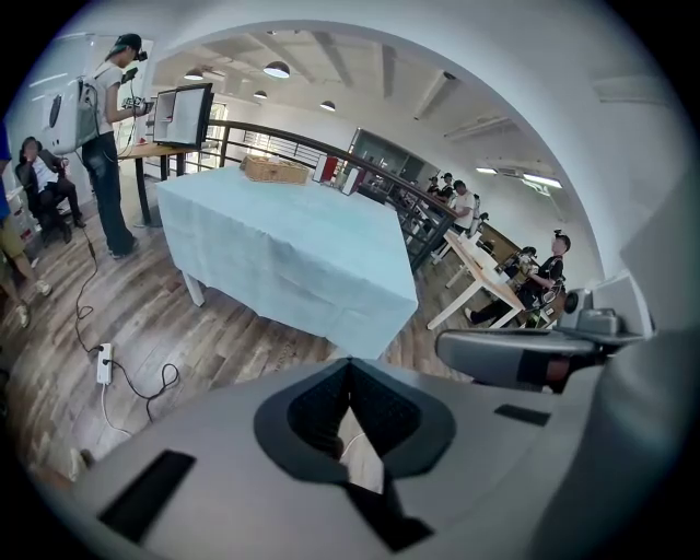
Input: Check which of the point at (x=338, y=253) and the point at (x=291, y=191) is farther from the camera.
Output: The point at (x=291, y=191).
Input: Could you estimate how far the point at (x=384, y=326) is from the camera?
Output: 49.9 cm.
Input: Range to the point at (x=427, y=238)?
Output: 164.6 cm.
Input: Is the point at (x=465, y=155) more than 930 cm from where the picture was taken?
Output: No.
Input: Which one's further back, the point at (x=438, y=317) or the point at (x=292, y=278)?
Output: The point at (x=438, y=317).
